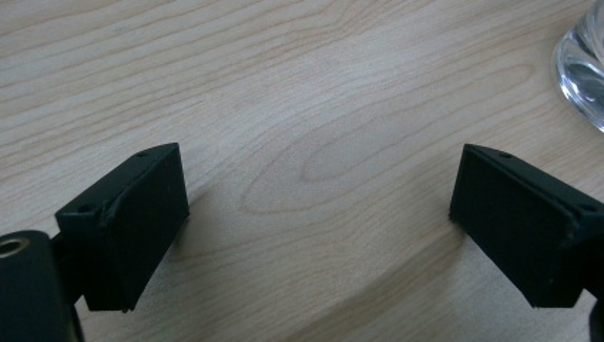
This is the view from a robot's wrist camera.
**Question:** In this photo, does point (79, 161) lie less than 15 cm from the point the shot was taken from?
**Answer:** Yes

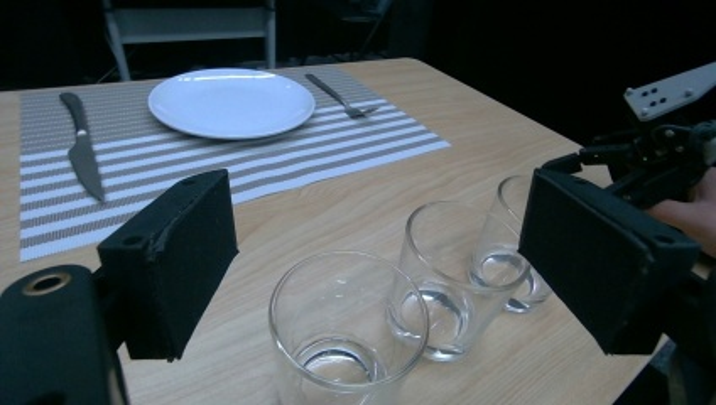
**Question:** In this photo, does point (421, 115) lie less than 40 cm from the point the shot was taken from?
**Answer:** No

